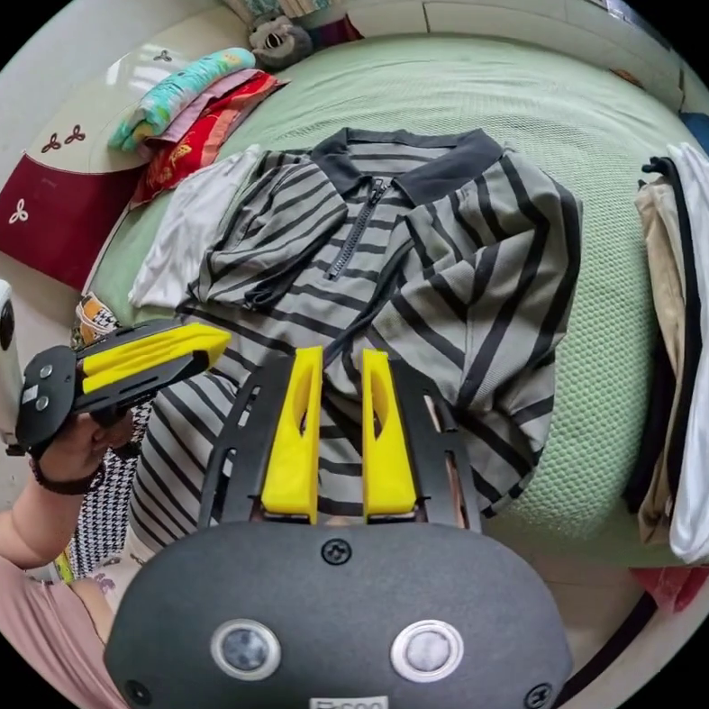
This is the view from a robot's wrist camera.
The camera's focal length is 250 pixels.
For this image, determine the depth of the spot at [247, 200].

about 15 inches

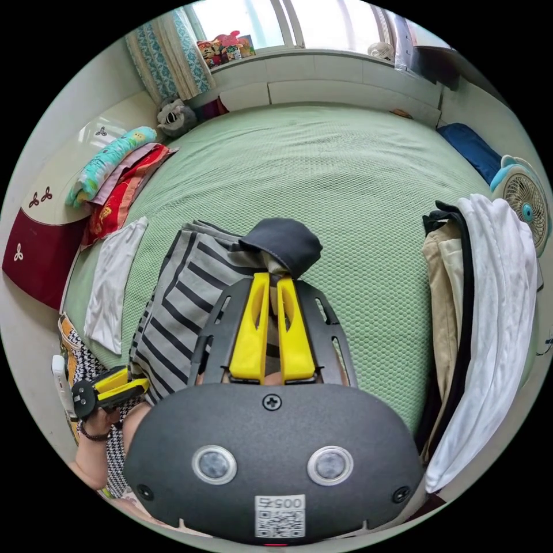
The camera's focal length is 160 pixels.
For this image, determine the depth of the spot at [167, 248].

about 14 inches

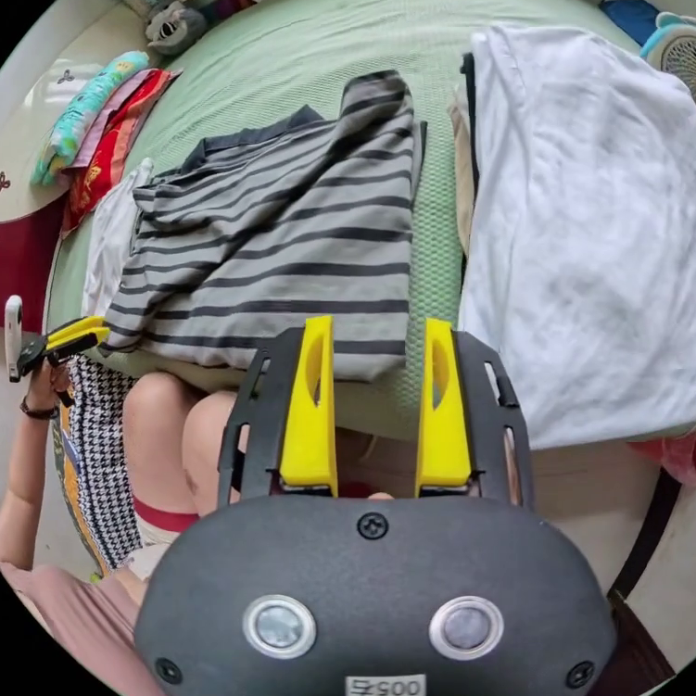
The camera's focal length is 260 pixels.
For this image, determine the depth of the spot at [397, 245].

about 11 inches

